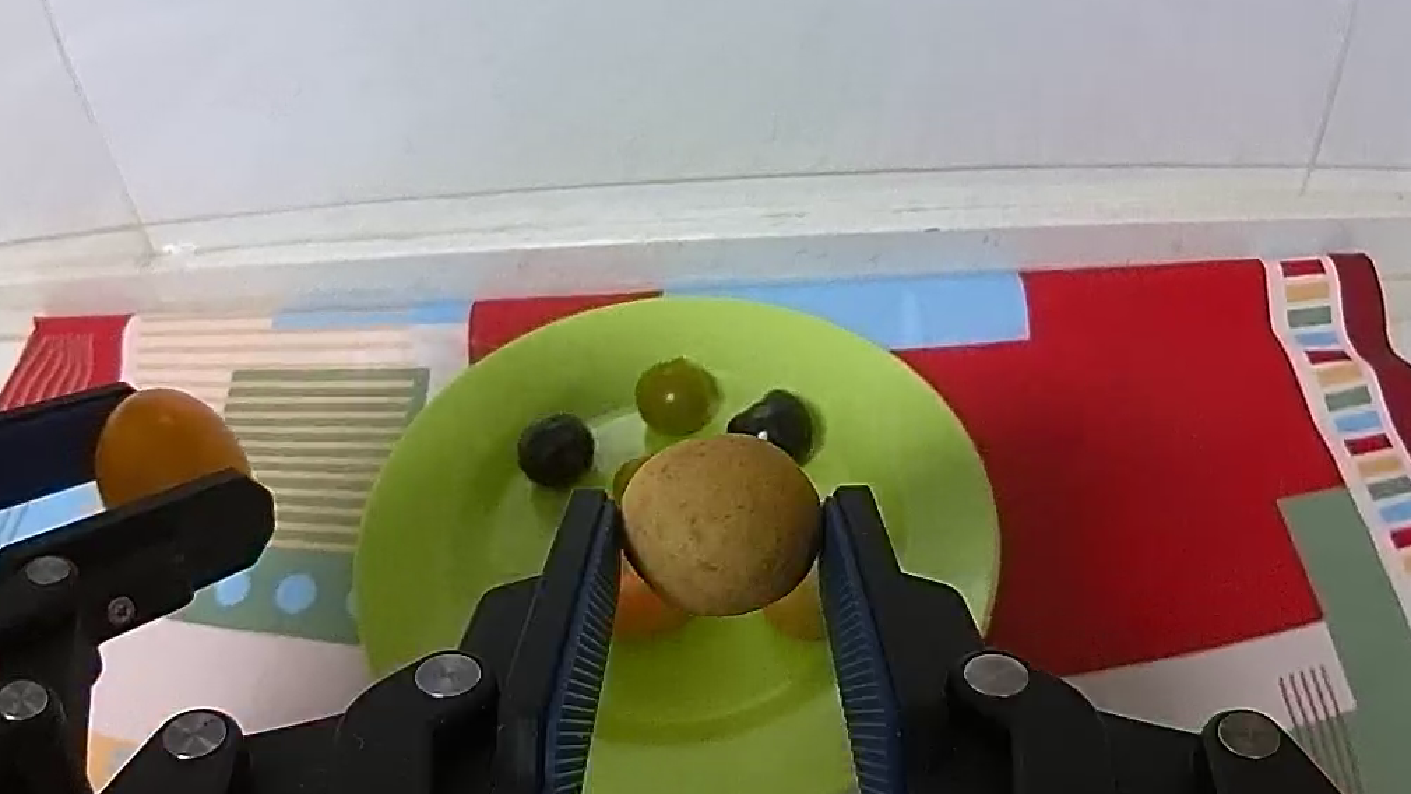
In the actual world, the colourful mat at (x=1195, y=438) is how far from the round tan fruit at (x=720, y=526)? Report lengths in millimetres.
~274 millimetres
Exceeds 60 millimetres in width: the round tan fruit? Answer yes or no.
no
The plate is how far from the camera? Report lengths in millimetres.
Estimated at 283 millimetres.
Report the depth value at the colourful mat. Report lengths in millimetres.
Approximately 300 millimetres.
